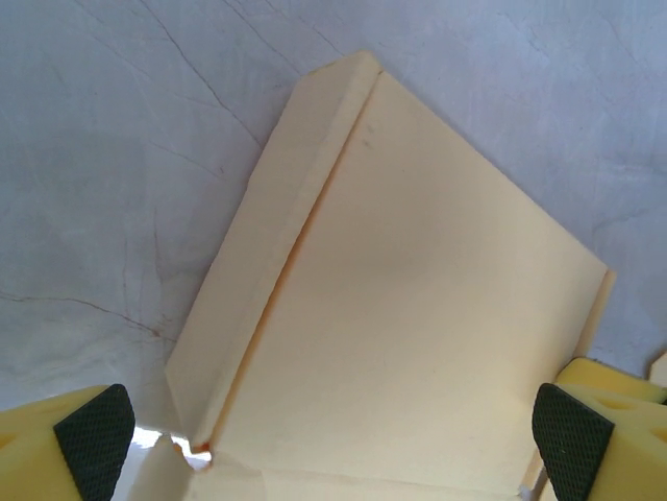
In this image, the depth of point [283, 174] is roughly 4 inches.
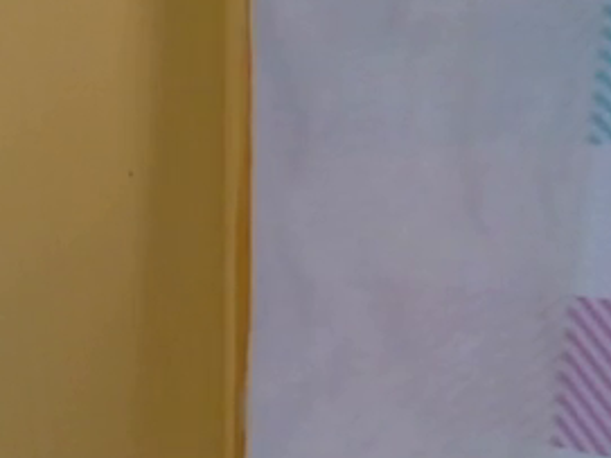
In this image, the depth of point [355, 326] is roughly 14 inches.
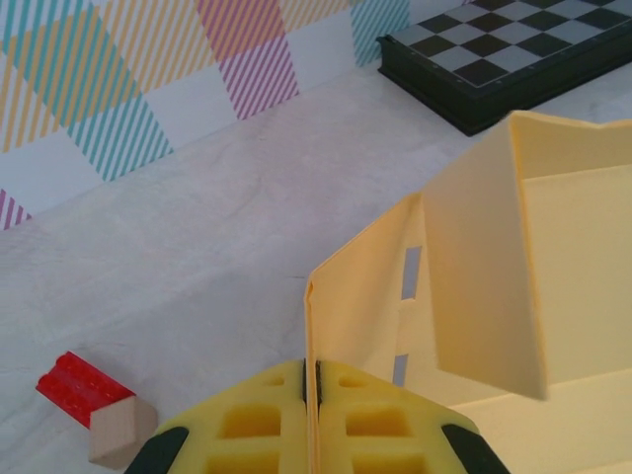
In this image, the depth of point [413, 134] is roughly 16 inches.
